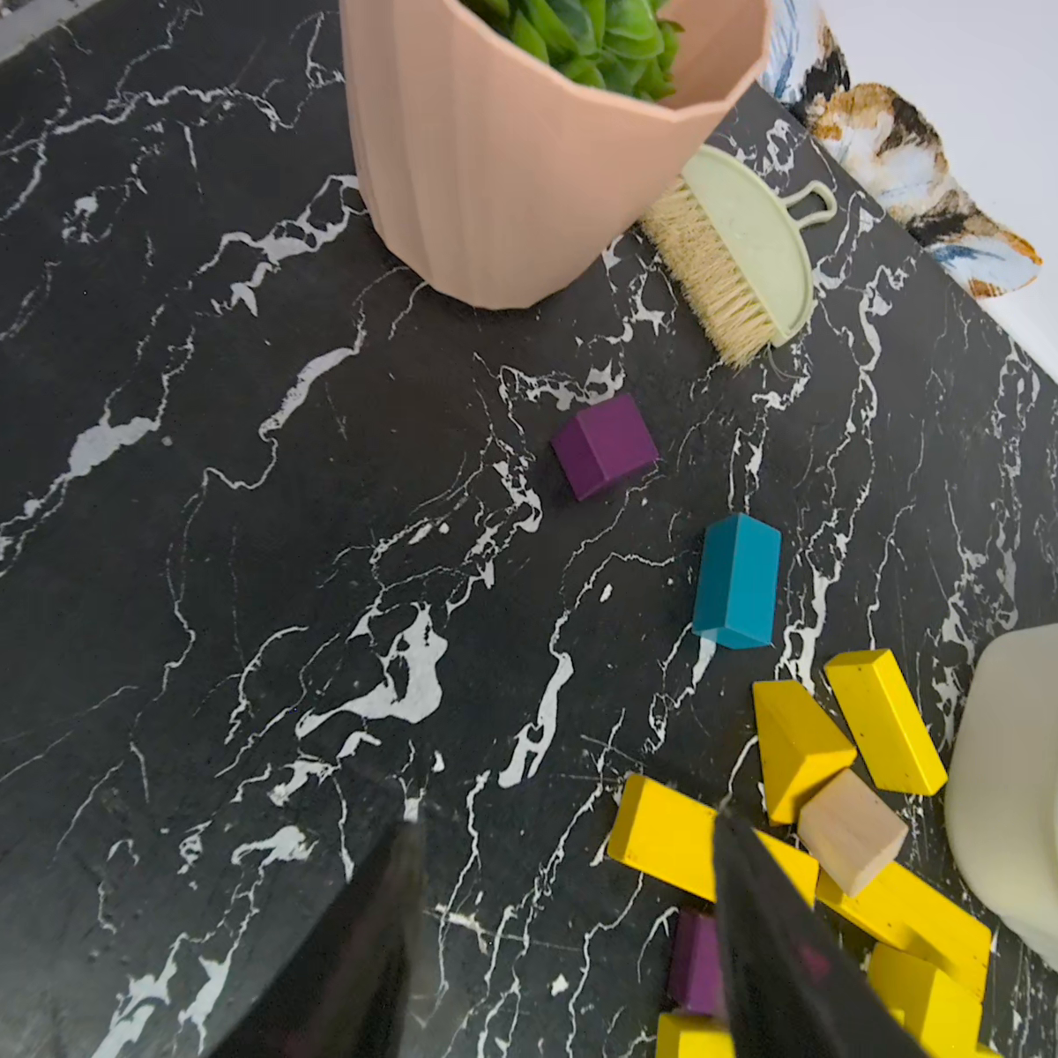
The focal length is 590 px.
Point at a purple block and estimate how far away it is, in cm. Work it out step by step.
Location: (605, 446)
Opposite edges: (562, 464), (644, 427)
Span in the image = √((644 − 562)² + (464 − 427)²) = 90 px
Actual span ≈ 3.8 cm
Distance from the camera = focal length × actual span ÷ span in the image = 590 × 3.8 ÷ 90 = 24.9 cm
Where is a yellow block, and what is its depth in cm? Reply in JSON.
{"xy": [875, 699], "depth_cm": 27.2}
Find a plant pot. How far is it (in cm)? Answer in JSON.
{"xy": [511, 167], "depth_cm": 17.6}
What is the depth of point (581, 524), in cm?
25.9
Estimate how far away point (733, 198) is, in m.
0.34
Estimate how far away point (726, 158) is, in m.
0.35
